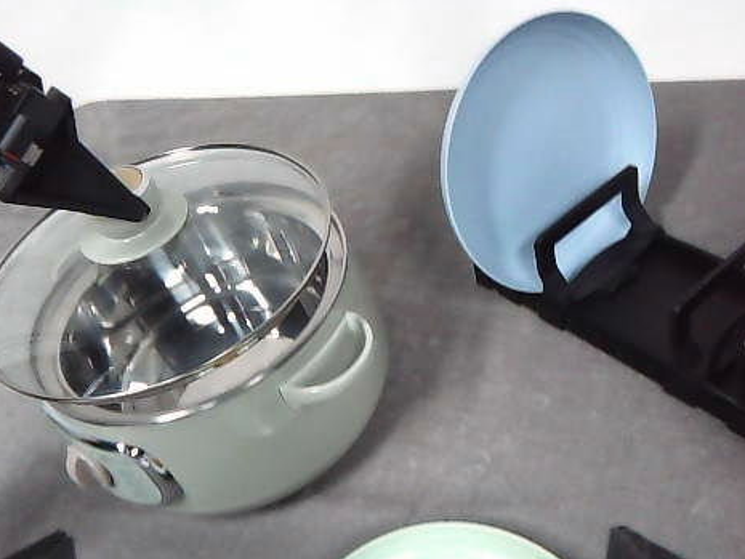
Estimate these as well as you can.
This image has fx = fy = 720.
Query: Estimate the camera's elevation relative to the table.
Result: About 44.2 cm.
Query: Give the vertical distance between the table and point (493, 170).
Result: About 10.6 cm.
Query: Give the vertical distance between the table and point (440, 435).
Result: About 0.0 cm.
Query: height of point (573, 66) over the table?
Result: About 13.9 cm.
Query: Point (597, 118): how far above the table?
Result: About 9.7 cm.
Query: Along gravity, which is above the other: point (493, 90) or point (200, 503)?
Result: Point (493, 90).
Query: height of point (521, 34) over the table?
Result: About 18.3 cm.
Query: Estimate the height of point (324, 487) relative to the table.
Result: About 0.0 cm.
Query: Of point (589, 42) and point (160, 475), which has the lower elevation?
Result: Point (160, 475).
